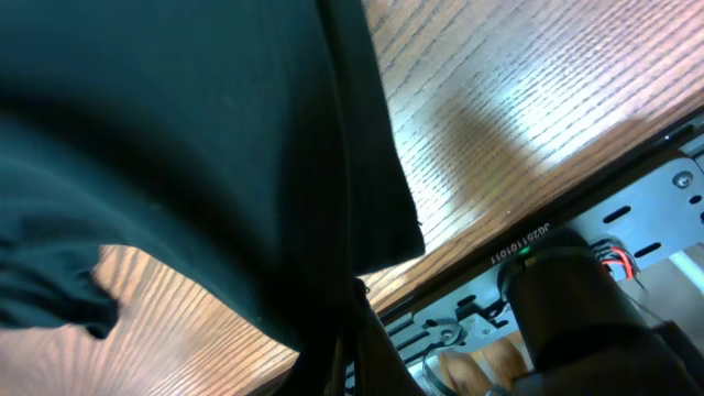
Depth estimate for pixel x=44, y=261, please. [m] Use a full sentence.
Along the camera's viewing axis, pixel x=44, y=261 is 0.31 meters out.
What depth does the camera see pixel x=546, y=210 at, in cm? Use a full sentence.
In this image, the depth of pixel x=546, y=210 is roughly 23 centimeters.
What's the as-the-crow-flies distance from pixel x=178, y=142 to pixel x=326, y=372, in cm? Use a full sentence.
The Euclidean distance from pixel x=178, y=142 to pixel x=326, y=372 measures 22 centimeters.
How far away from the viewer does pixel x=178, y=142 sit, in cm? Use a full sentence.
Pixel x=178, y=142 has a depth from the camera of 24 centimeters.
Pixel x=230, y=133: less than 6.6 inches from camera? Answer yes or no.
No
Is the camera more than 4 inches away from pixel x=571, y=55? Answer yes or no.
Yes
